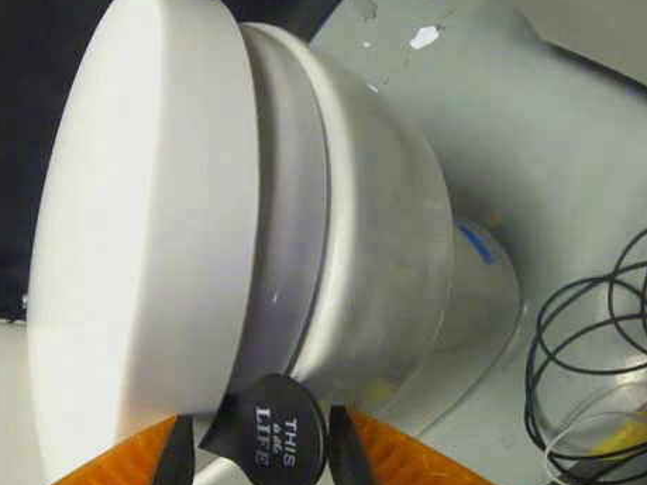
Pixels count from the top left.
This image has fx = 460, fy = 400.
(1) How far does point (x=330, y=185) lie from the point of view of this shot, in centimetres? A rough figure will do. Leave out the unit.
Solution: 13
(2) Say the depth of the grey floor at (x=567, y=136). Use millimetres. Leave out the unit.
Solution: 444
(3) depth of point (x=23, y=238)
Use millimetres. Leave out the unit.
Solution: 983
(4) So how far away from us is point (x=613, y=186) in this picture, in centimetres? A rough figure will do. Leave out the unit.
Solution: 40
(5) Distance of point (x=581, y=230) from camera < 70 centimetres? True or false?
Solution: True.
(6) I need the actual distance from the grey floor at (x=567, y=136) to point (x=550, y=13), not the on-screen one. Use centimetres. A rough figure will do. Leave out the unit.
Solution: 16
